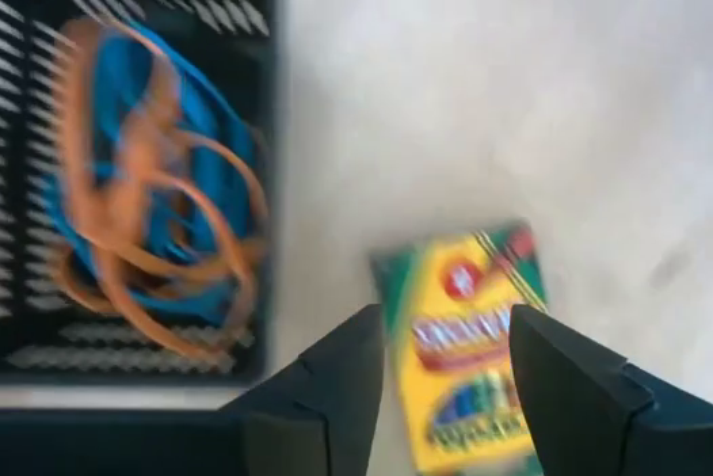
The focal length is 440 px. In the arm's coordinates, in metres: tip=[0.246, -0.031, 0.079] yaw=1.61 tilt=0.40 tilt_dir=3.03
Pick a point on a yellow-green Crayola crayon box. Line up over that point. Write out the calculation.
Yellow-green Crayola crayon box: pixel (453, 280)
Spot straight below the gripper: (417, 302)
Offset right in the image: about 0.015 m
Offset up in the image: about 0.009 m
Image right, in the arm's axes = (cos(yaw), sin(yaw)) = (cos(1.61), sin(1.61)) = (-0.039, 0.999)
Image up, in the arm's axes = (-sin(yaw), cos(yaw)) = (-0.999, -0.039)
Move = offset right * image right + offset up * image up = 0.015 * (-0.039, 0.999) + 0.009 * (-0.999, -0.039) = (-0.010, 0.015) m
Goal = tip + move = (0.246, -0.031) + (-0.010, 0.015) = (0.236, -0.016) m
Distance to move = sqrt((-0.010)^2 + 0.015^2) = 0.018 m
Lined up already (within 0.02 m)? 0.018 < 0.02, so yes
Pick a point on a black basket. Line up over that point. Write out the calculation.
Black basket: pixel (41, 341)
Spot straight below the gripper: (417, 302)
Offset right in the image: about -0.145 m
Offset up in the image: about -0.012 m
Image right, in the arm's axes = (cos(yaw), sin(yaw)) = (cos(1.61), sin(1.61)) = (-0.039, 0.999)
Image up, in the arm's axes = (-sin(yaw), cos(yaw)) = (-0.999, -0.039)
Move = offset right * image right + offset up * image up = -0.145 * (-0.039, 0.999) + (-0.012) * (-0.999, -0.039) = (0.018, -0.144) m
Goal = tip + move = (0.246, -0.031) + (0.018, -0.144) = (0.264, -0.175) m
Distance to move = sqrt(0.018^2 + (-0.144)^2) = 0.145 m
Lined up already (within 0.02 m)? 0.145 >= 0.02, so no
